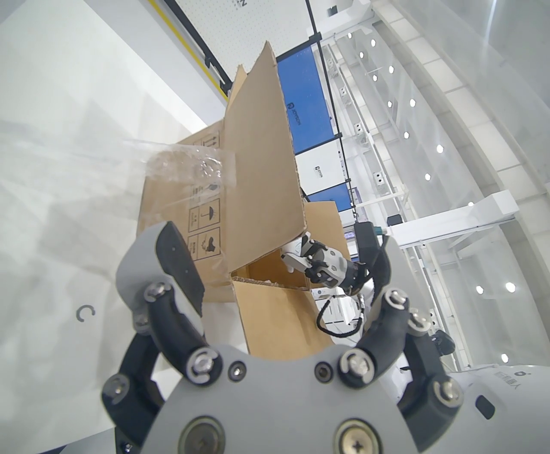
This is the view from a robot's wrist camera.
For this image, determine the depth of pixel column 254, row 364.
[1] 1.5 inches
[2] 2.4 inches
[3] 3.7 inches
[2] 2.4 inches
Estimate how far from the lens pixel column 407, row 147 is.
[1] 238.9 inches
[2] 459.4 inches
[1] 238.9 inches
From where this photo was taken, how far away is pixel column 112, row 368?
[1] 8.7 inches
[2] 4.4 inches
[1] 8.7 inches
Give me the range from the camera to pixel column 164, row 207.
[1] 18.0 inches
[2] 28.1 inches
[3] 7.4 inches
[4] 11.6 inches
[4] 11.6 inches
Does pixel column 72, row 243 or pixel column 347, row 49 sit farther from the camera?
[1] pixel column 347, row 49
[2] pixel column 72, row 243
[1] pixel column 347, row 49
If I'm looking through this camera, how far away is pixel column 80, row 406?
[1] 7.2 inches
[2] 33.7 inches
[3] 12.1 inches
[4] 20.2 inches
[1] 7.2 inches
how far pixel column 164, row 207 from pixel column 72, row 243
[1] 23.8 inches
[2] 4.4 inches
[3] 7.7 inches
[4] 13.5 inches
[2] 4.4 inches
